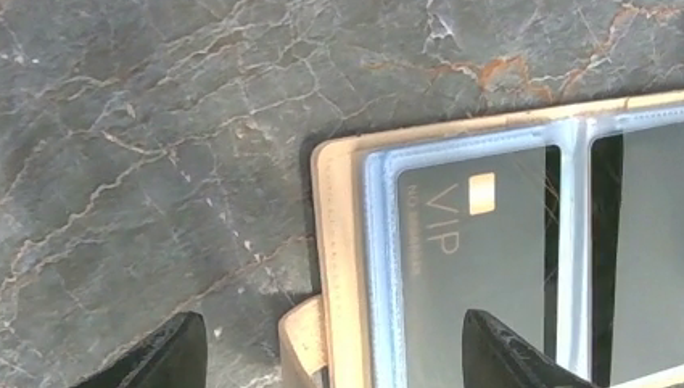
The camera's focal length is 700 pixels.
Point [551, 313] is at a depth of 21 cm.
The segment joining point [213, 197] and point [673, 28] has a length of 15 cm.
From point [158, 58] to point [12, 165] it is 4 cm.
